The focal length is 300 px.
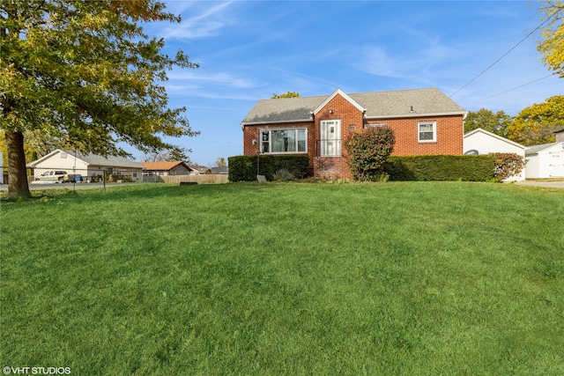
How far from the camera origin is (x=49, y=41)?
24.4ft

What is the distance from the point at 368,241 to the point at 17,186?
10969 millimetres

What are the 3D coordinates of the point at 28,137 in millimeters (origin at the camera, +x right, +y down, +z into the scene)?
(-10228, -2028, 12109)

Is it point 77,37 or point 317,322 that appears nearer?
point 317,322

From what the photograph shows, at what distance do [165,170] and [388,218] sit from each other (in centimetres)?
5949

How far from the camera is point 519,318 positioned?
3064 mm

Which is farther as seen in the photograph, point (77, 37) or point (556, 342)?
point (77, 37)

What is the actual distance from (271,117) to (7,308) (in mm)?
17081

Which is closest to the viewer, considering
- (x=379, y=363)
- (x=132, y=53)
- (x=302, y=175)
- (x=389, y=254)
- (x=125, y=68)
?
(x=379, y=363)

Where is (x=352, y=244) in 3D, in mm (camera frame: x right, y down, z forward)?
(1051, 846, 4500)

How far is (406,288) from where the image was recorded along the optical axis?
347cm

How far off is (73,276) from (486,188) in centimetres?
1084

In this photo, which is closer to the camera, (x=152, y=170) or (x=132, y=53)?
(x=132, y=53)

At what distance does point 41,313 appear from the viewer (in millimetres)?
3068

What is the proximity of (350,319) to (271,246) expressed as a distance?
1718 millimetres

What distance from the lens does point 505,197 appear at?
7602 millimetres

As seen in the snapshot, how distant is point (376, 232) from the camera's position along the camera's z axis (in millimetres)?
4977

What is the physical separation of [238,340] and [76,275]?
7.66ft

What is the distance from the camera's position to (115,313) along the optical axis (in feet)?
10.0

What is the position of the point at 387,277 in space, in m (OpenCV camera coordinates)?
(1.28, 1.10, 3.66)

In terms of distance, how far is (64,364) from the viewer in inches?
99.7

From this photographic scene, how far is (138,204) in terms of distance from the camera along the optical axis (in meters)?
6.94

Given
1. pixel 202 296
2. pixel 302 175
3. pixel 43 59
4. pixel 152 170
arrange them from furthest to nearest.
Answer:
pixel 152 170 > pixel 302 175 > pixel 43 59 > pixel 202 296
